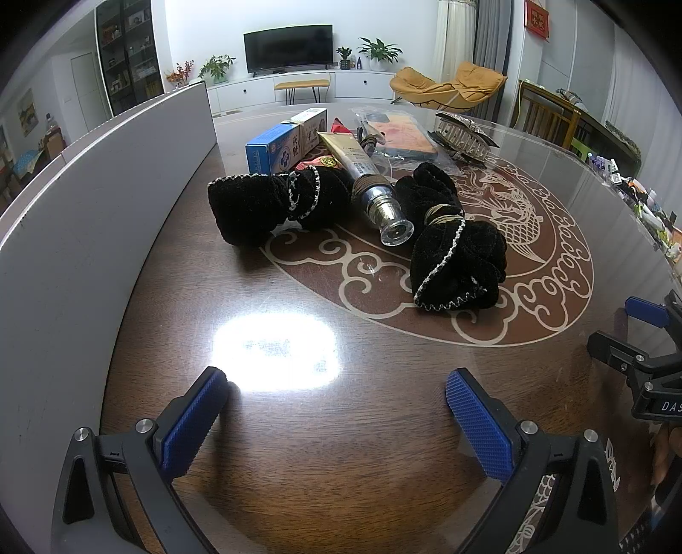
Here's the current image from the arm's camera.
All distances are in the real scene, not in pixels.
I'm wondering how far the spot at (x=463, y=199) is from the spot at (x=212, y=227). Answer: Approx. 0.209 m
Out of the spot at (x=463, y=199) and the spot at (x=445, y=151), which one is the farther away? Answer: The spot at (x=445, y=151)
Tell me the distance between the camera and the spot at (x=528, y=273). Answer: Approx. 0.149 m
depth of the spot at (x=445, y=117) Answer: Approx. 0.216 m
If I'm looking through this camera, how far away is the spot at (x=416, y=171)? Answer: Approx. 0.153 m
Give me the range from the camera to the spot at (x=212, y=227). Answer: Approx. 0.176 m
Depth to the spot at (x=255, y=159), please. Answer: Approx. 0.185 m
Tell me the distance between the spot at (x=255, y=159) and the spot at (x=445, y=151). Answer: Approx. 0.206 m
